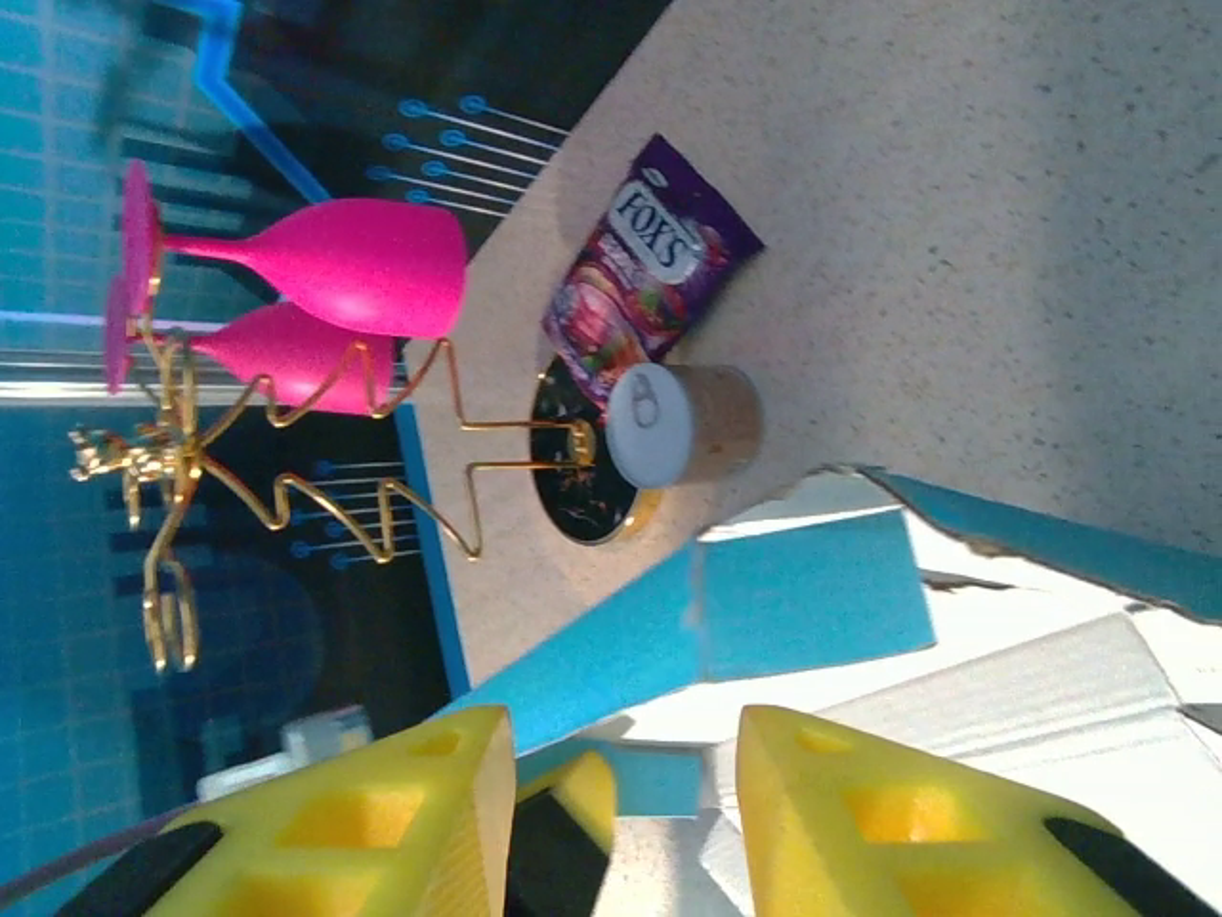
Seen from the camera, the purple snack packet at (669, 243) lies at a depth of 47 cm.
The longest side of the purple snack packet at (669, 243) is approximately 15 cm.
